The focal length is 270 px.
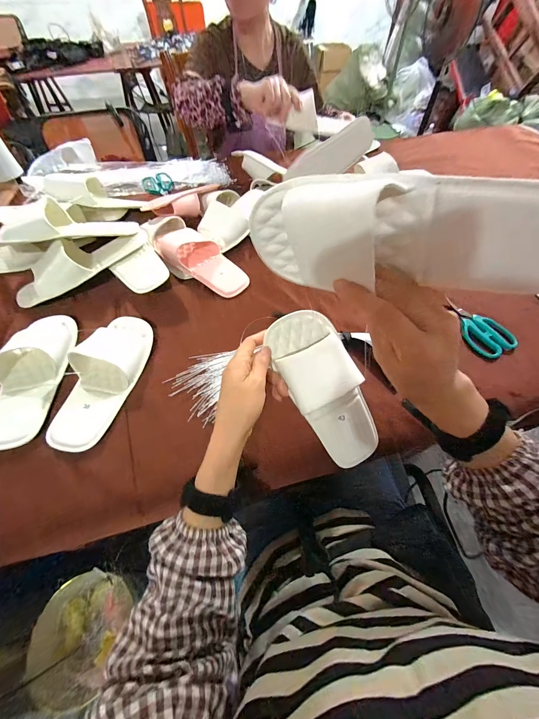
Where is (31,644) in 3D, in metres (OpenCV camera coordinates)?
(-0.552, 0.661, 0.627)

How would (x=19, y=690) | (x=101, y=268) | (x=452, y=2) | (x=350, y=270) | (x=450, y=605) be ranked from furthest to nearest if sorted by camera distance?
1. (x=452, y=2)
2. (x=19, y=690)
3. (x=101, y=268)
4. (x=450, y=605)
5. (x=350, y=270)

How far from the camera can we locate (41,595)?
650 millimetres

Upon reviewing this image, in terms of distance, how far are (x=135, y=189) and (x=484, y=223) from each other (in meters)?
0.906

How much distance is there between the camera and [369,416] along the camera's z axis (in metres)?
0.383

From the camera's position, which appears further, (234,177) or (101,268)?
(234,177)

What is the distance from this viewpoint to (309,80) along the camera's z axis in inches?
36.77

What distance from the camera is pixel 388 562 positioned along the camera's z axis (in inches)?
14.02

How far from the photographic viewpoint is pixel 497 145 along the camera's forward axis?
0.932m

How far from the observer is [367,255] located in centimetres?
18.7

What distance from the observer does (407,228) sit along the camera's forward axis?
20.2 cm

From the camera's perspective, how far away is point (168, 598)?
24.2 centimetres

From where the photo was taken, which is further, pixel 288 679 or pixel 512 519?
pixel 512 519

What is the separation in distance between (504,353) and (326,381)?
1.216 ft

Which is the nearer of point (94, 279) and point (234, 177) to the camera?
point (94, 279)

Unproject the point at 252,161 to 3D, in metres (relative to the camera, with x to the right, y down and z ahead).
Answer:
(-0.046, -0.525, 0.717)

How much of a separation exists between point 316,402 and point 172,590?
0.229 metres

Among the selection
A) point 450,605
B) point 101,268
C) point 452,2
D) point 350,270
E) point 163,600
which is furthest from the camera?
point 452,2

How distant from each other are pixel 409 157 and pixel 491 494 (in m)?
1.272

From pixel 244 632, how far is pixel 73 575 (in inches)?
24.21

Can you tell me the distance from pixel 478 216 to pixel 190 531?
34.5cm

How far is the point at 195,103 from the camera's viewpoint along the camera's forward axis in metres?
0.680

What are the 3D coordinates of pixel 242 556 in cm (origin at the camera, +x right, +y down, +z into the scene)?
(-2.7, 19.7, 27.0)
